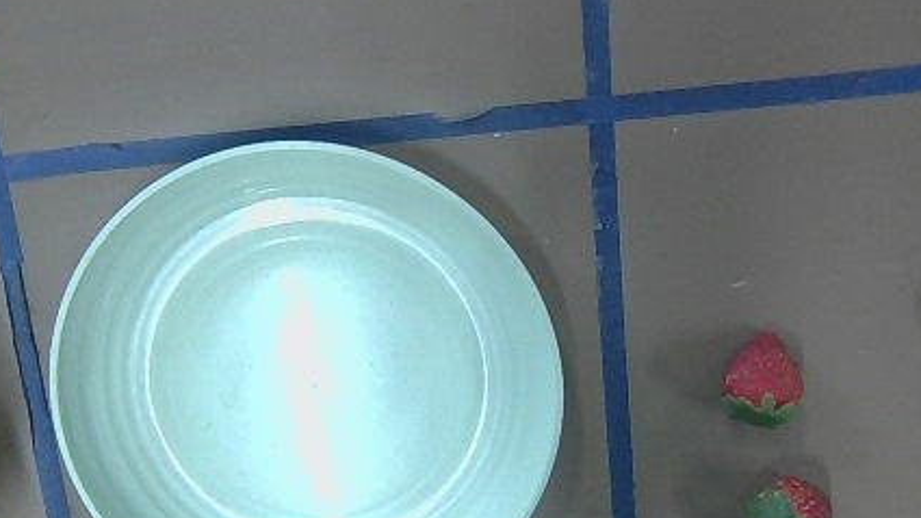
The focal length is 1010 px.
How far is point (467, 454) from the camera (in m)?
0.41
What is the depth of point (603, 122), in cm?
39.0
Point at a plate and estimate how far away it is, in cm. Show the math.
Location: (308, 358)
Endpoints: (70, 286), (544, 485)
Apparent size = √((544 − 70)² + (485 − 286)²) = 514 px
Real size ≈ 19.7 cm
Distance from the camera = focal length × real size / apparent size = 1010 × 19.7 / 514 = 38.7 cm
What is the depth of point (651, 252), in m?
0.40
